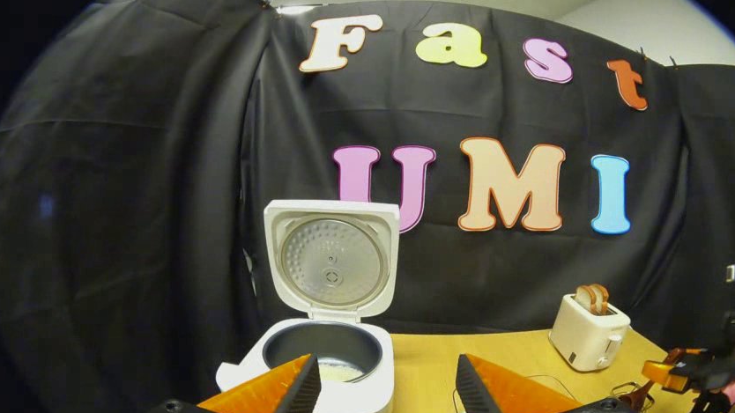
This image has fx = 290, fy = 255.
### How do the white rice cooker @ x=333, y=395 and the toaster @ x=589, y=333 compare, which is closer to the camera?
The white rice cooker, by the look of it.

### Quick one: the point at x=422, y=382 nearer the lens than the point at x=249, y=339? Write 1 for yes and 0 for no.
1

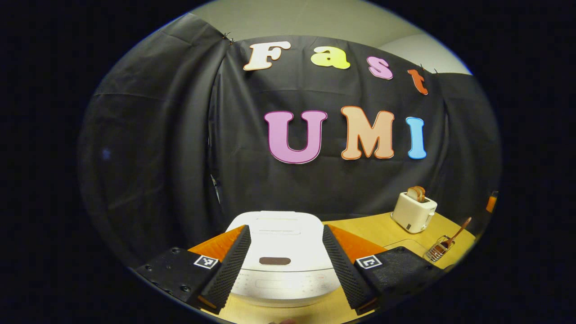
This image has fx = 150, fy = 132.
### Quick one: the point at x=362, y=211 nearer the lens than the point at x=349, y=88? Write 1 for yes and 0 for no.
0

